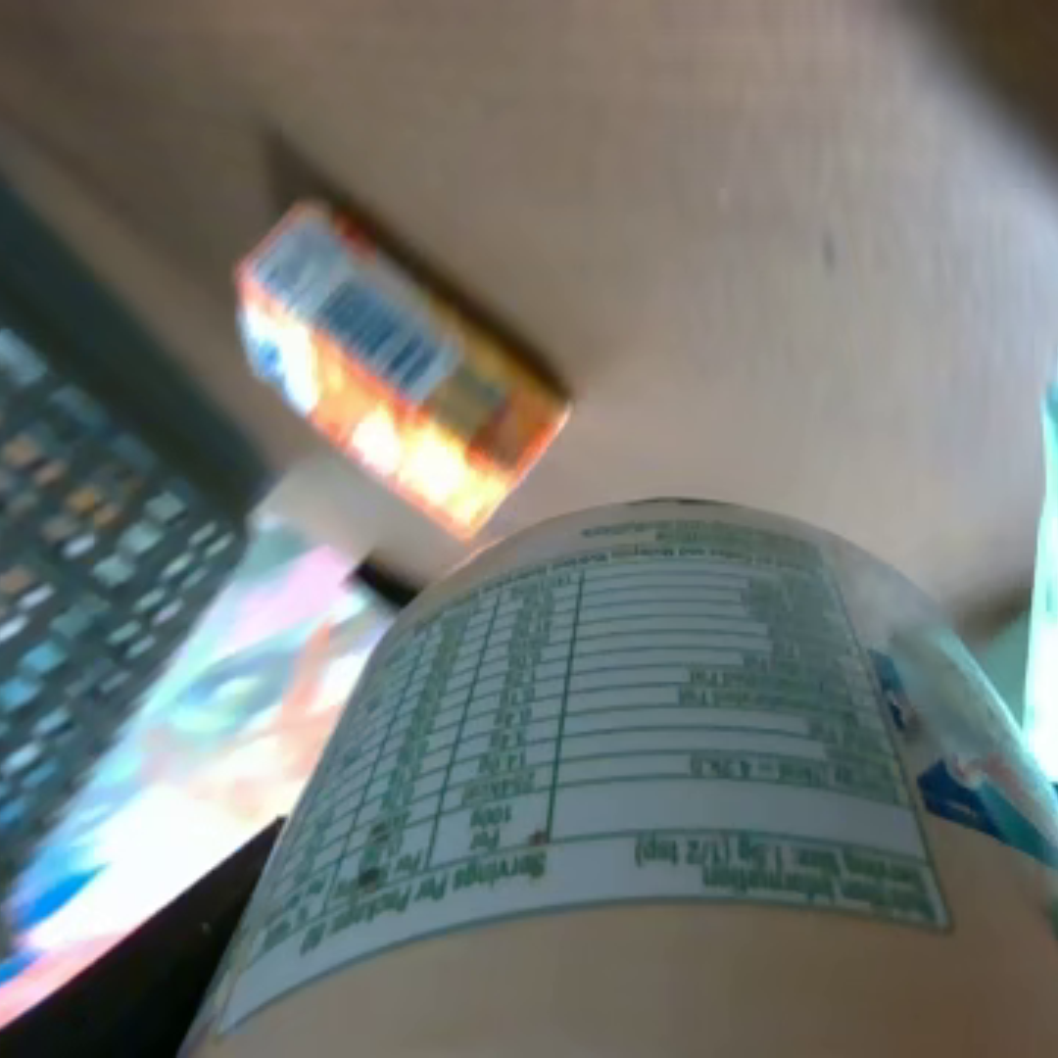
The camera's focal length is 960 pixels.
In real life, the small orange box is about 2.9 inches long.
